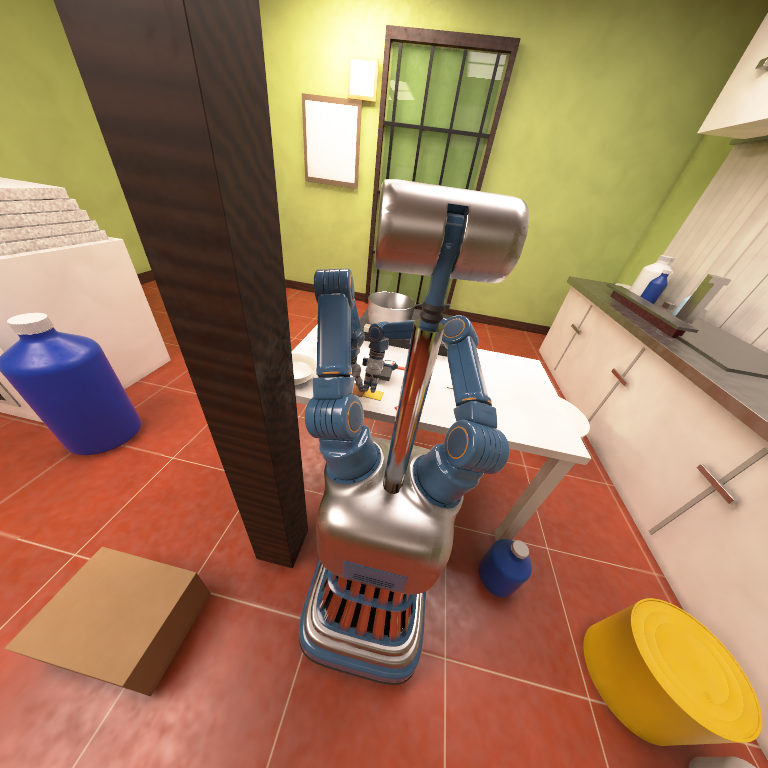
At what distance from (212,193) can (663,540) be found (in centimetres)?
235.9

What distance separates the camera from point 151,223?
1.583 feet

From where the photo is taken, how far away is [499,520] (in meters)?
1.598

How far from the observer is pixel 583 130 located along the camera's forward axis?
2.719m

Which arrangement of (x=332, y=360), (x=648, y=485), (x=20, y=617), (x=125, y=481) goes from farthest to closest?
(x=648, y=485)
(x=125, y=481)
(x=20, y=617)
(x=332, y=360)

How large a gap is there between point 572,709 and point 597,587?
533mm

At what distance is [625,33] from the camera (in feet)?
7.720

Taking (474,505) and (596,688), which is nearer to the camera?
(596,688)

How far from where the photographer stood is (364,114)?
2.943 metres

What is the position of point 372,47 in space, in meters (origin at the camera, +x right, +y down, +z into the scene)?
(-0.110, -3.214, 2.661)

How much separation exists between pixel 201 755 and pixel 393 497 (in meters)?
1.057

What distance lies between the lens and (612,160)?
110.24 inches

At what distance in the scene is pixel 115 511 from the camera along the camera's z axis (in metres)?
1.399

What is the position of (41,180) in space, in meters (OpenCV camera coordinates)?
(-3.200, -1.901, 2.603)

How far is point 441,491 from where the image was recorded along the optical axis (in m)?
0.685

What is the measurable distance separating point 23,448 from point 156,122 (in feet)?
7.443

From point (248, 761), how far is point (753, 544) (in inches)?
79.44

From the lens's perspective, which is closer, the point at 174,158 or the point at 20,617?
the point at 174,158

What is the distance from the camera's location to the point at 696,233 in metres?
2.421

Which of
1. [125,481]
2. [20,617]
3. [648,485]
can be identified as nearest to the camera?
[20,617]

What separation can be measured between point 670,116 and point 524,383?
335.5 centimetres

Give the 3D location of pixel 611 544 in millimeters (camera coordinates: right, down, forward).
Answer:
(1275, 899, 1561)

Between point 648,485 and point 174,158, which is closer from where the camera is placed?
point 174,158
